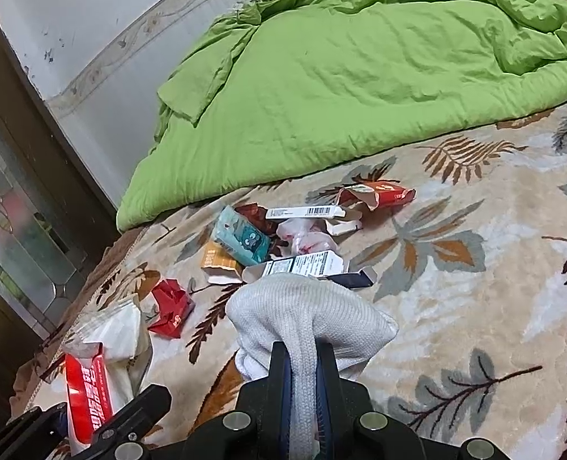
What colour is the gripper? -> The gripper is black.
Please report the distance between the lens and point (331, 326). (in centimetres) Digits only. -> 12.5
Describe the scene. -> A black gripper is at a pale, crumpled piece of cloth over a beige cover with a leaf pattern. Behind the cloth is a small pile of colourful wrapper-like items, with a red one off to the left. A bright green cover lies across the back, next to a plain pale wall.
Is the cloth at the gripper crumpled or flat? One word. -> Crumpled
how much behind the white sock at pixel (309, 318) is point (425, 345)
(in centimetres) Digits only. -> 10.8
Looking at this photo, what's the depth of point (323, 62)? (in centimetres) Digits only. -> 64.2
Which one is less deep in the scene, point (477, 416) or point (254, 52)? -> point (477, 416)
